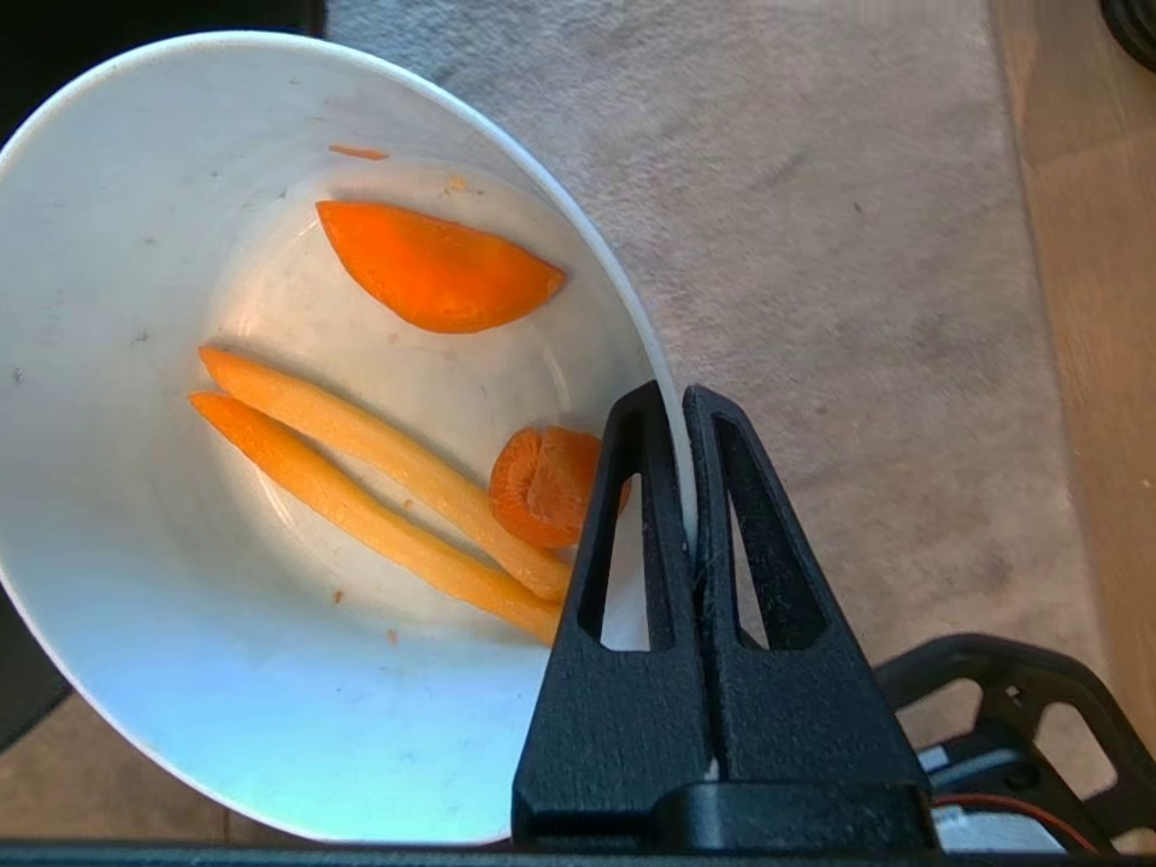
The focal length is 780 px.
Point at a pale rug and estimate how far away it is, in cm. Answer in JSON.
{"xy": [829, 218], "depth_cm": 71.9}
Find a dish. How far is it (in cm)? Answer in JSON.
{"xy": [141, 363], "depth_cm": 14.4}
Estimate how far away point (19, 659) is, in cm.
37.0
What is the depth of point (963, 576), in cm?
77.7
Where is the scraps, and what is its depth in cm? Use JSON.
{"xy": [430, 272], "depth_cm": 13.9}
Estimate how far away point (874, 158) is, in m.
0.706
